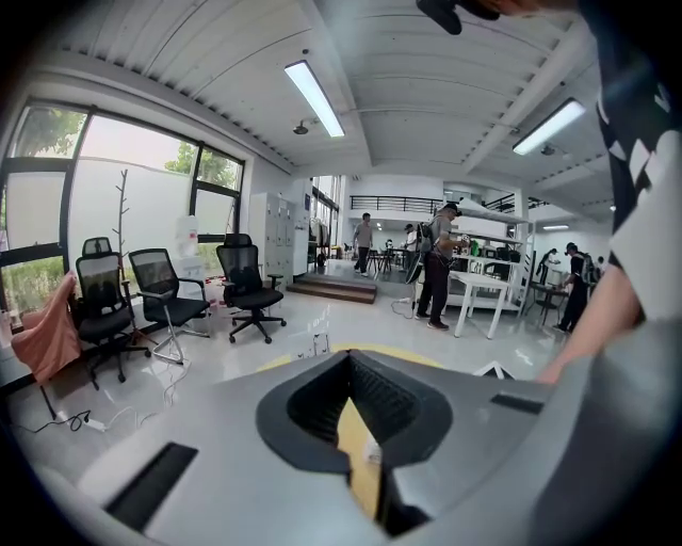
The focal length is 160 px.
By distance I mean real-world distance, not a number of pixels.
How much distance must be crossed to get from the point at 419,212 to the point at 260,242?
4.192 m

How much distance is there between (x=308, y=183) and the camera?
4328 millimetres

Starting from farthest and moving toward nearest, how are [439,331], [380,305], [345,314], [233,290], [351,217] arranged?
[351,217] → [380,305] → [345,314] → [439,331] → [233,290]

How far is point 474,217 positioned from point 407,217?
6.577 ft

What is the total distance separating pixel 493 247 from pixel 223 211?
4906 millimetres

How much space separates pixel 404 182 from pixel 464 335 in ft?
13.845

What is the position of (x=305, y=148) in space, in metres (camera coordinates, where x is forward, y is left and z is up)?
(2.681, 0.760, 2.441)

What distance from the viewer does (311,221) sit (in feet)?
15.585

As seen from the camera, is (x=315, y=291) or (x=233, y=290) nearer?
(x=233, y=290)

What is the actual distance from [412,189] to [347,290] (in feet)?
11.565

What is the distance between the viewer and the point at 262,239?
8.145ft

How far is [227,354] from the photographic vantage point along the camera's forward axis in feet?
4.076

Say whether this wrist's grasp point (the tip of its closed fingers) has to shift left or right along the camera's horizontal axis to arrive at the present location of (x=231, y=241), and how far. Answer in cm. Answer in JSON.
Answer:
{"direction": "left", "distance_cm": 131.4}

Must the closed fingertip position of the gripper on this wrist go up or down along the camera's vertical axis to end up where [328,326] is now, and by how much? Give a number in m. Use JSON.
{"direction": "down", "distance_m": 0.639}

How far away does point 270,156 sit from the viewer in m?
2.607

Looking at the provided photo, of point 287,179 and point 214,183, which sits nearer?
point 214,183

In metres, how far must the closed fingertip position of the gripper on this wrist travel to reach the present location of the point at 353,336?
1.832

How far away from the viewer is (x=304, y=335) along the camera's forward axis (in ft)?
0.963

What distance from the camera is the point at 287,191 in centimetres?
348.5

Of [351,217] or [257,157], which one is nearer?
[257,157]

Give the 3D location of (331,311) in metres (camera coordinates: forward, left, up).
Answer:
(2.414, 0.181, -0.606)

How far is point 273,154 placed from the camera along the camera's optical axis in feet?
8.778

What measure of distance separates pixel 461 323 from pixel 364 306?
1490 millimetres

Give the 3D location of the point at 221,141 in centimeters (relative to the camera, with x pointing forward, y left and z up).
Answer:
(170.5, 189.0, 202.2)

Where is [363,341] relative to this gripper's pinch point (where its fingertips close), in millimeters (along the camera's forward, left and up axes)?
(1592, -215, -720)

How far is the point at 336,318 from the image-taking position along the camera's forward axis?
2.232m

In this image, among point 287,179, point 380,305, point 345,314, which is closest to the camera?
point 345,314
